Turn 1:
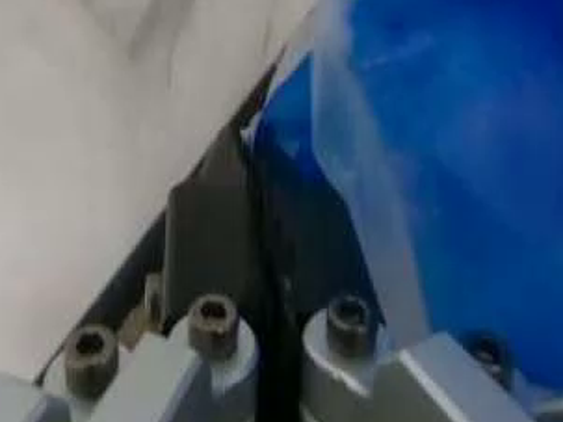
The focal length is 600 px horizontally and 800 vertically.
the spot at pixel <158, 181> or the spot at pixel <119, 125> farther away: spot at pixel <158, 181>
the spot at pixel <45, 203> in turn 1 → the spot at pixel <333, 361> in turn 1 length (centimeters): 32.8
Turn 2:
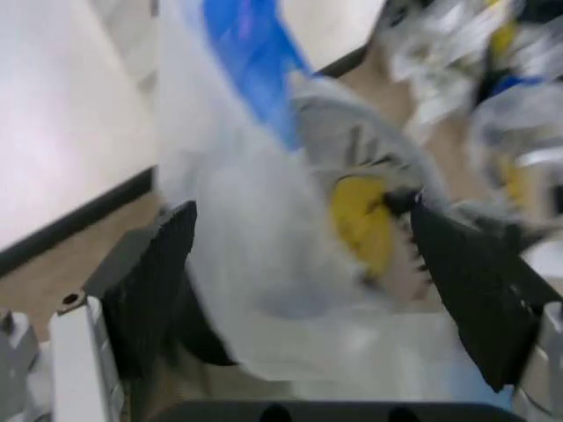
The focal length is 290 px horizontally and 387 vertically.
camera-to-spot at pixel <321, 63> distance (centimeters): 70.5
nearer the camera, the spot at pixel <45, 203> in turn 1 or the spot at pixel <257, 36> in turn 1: spot at pixel <45, 203> in turn 1
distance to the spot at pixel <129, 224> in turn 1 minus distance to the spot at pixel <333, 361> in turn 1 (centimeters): 38.4
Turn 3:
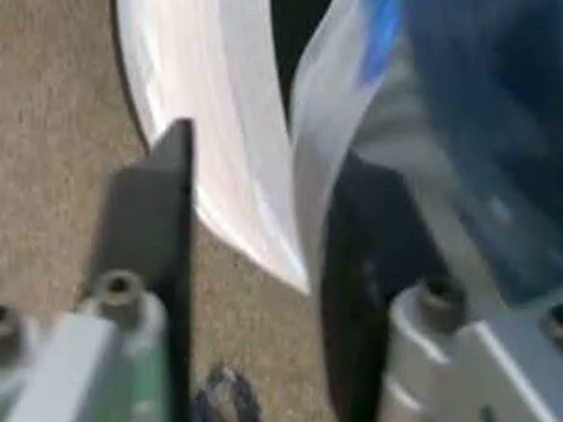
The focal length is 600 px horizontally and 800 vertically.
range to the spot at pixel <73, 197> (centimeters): 47.4
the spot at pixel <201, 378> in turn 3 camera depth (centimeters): 48.2
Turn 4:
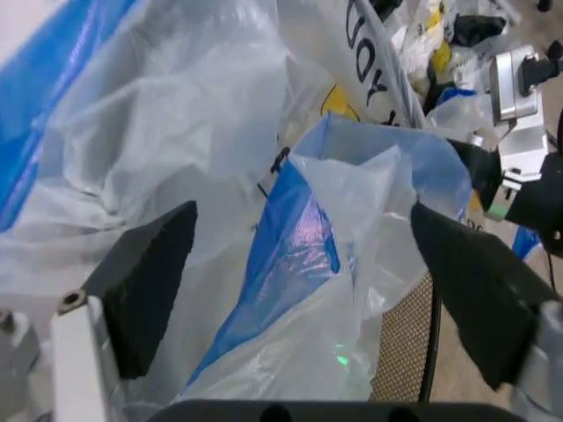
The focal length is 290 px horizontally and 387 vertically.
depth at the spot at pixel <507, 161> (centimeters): 23.6
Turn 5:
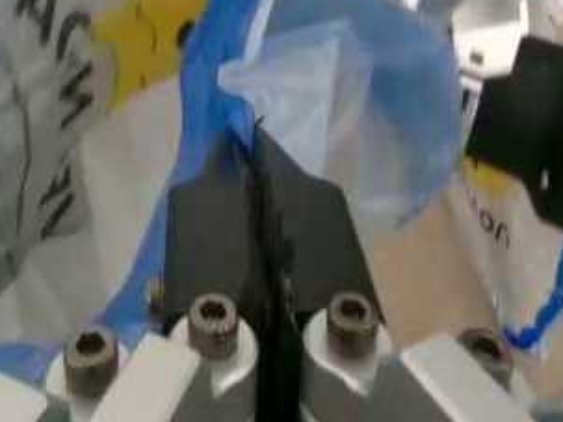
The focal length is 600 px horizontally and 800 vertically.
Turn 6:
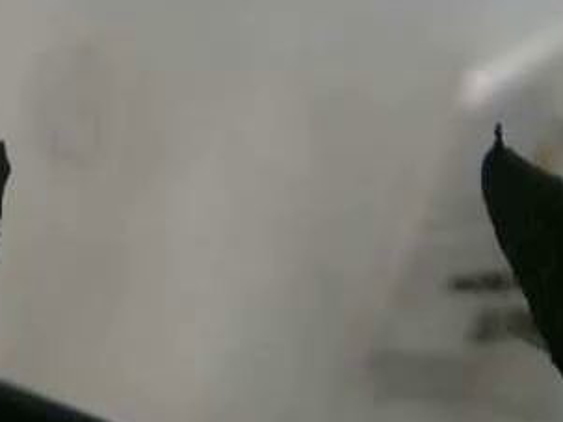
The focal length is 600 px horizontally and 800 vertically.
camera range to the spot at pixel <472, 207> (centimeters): 49.1
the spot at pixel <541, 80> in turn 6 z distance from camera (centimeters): 44.8
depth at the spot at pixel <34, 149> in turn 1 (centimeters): 34.4
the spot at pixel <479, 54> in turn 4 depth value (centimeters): 94.8
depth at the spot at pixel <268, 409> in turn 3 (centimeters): 49.5
